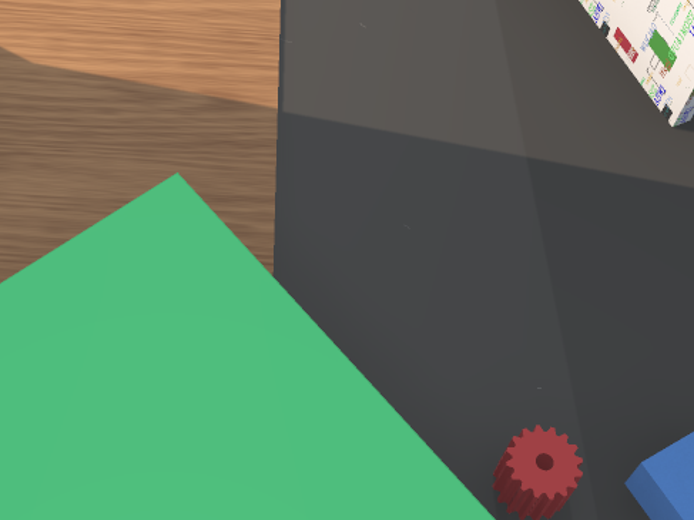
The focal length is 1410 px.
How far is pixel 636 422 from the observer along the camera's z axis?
1.798ft

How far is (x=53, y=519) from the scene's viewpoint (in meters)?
0.47

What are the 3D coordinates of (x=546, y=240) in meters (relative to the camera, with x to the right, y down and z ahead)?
(0.083, -0.008, 0.585)

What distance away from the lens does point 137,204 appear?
0.54 meters

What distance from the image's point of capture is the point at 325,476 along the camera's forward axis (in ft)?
1.61

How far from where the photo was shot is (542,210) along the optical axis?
593 millimetres

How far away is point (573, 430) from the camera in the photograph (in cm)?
54.3

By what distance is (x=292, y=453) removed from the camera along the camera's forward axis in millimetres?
493

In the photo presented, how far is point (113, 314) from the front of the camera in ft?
1.68

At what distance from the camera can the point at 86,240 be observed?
0.53 metres
